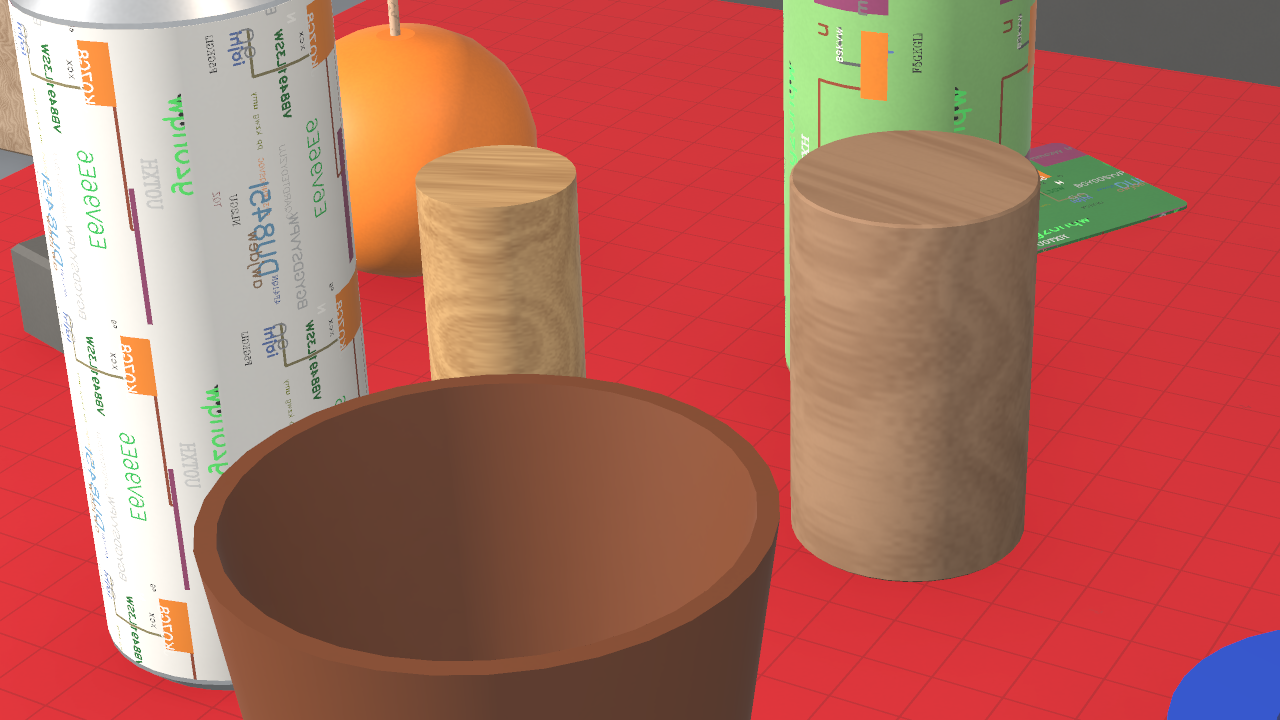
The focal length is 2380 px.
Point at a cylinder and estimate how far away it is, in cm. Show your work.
Pixel: (911, 351)
Edge pixels: (915, 130), (915, 581)
Size in the image = 581 − 130 = 451 px
True size ≈ 8.8 cm
Distance = focal length × true size ÷ size in the image = 2380 × 8.8 ÷ 451 = 46.4 cm
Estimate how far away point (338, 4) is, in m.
3.111
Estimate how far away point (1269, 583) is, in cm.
45.9
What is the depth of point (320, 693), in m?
0.291
